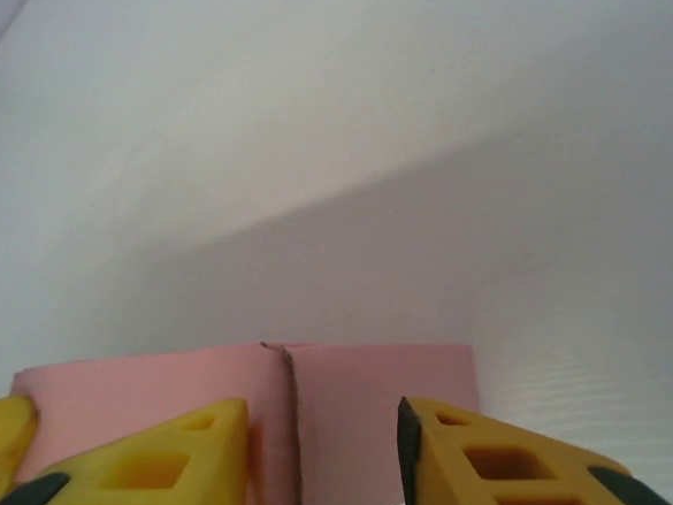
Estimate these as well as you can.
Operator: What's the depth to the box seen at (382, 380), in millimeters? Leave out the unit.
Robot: 114
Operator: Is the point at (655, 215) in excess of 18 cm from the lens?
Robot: no
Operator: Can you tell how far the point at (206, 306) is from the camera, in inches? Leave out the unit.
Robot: 10.1
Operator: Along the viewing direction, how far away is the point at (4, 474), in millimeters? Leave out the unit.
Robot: 142
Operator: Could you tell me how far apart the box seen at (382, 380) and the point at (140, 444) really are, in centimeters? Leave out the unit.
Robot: 6.1
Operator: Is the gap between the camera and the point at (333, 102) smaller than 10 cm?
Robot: no
